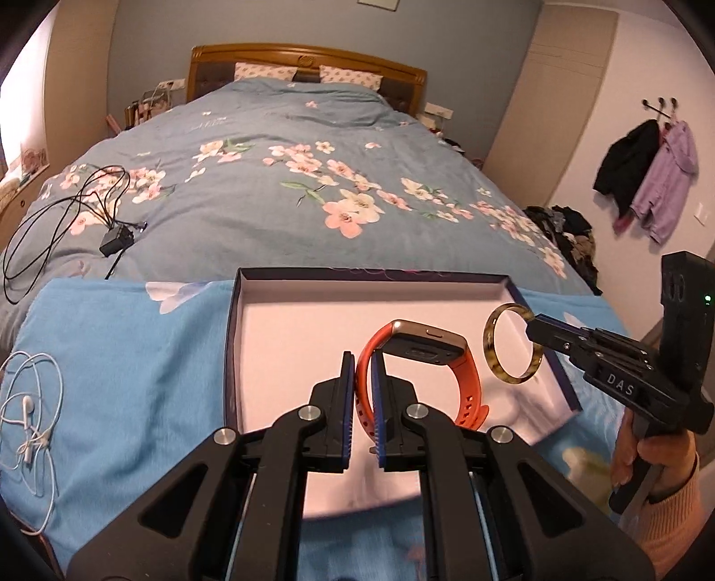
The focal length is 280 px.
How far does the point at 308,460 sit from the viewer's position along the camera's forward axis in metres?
0.07

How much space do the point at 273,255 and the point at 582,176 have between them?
196.9cm

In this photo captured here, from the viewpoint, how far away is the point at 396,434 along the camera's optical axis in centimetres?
7.4

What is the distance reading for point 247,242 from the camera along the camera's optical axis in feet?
1.24

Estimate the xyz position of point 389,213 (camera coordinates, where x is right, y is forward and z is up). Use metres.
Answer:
(0.059, 0.540, 0.151)

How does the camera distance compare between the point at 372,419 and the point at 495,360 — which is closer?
the point at 372,419

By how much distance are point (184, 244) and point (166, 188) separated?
293mm

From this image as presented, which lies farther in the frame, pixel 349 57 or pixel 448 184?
pixel 349 57

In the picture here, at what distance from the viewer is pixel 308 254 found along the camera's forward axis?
15.91 inches

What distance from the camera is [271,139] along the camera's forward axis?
65.5 centimetres

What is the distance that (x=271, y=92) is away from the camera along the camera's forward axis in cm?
128.8

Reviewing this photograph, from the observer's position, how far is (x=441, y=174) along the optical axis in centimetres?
91.8

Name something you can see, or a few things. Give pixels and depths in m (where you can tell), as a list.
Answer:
- box [309, 322]: 0.237 m
- orange watch [420, 371]: 0.228 m
- blue blanket [125, 367]

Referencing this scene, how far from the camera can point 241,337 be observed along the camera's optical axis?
209 millimetres

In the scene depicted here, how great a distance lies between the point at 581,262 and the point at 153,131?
2.20 meters

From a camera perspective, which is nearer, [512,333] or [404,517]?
[404,517]

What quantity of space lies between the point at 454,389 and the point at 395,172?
75.5cm

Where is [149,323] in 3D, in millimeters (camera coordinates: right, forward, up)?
(-186, 189, -31)
